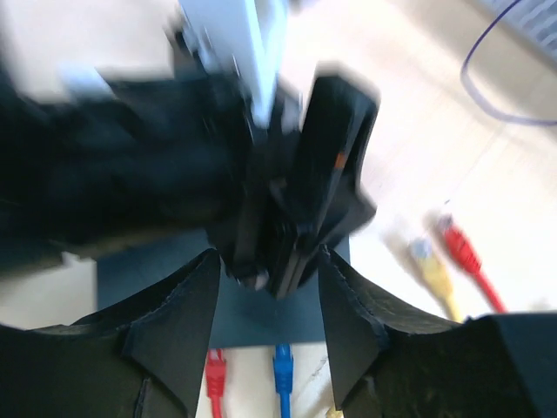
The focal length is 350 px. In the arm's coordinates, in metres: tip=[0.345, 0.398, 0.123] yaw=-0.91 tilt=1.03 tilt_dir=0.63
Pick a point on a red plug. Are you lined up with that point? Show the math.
Red plug: at (215, 365)
Spot straight below the gripper: (268, 256)
Gap right in the image ≈ -0.036 m
Gap up in the image ≈ -0.068 m
Image right, in the arm's axes = (cos(yaw), sin(yaw)) = (cos(-0.91), sin(-0.91)) = (0.614, -0.790)
Image up, in the arm's axes = (-sin(yaw), cos(yaw)) = (0.790, 0.614)
Move = gap right × image right + gap up × image up = -0.036 × (0.614, -0.790) + (-0.068) × (0.790, 0.614) = (-0.076, -0.013) m
Target = tip + move = (0.345, 0.398) + (-0.076, -0.013) = (0.269, 0.385) m
Distance to move = √((-0.076)² + (-0.013)²) = 0.077 m
Lined up (within 0.02 m)? 0.077 ≥ 0.02, so no
